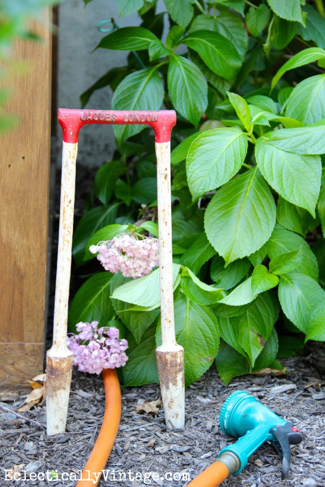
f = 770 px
Measure the flower cluster at column 128, row 255 for me, longest side. Report lengths in cm. Leave out the unit.
8.5
So how long's the green leaf at column 240, row 216, in cm? Leave out the unit.
12.9
Can the hand, opened 20cm, get around the green leaf at column 240, row 216? Return a boolean.
True
If you measured the red painted top bar with a tape, what would you get along its longest side, in cm? Leave out the unit.
13.5
Say the depth of the red painted top bar. Report lengths in cm. Leave out the unit.
89.0
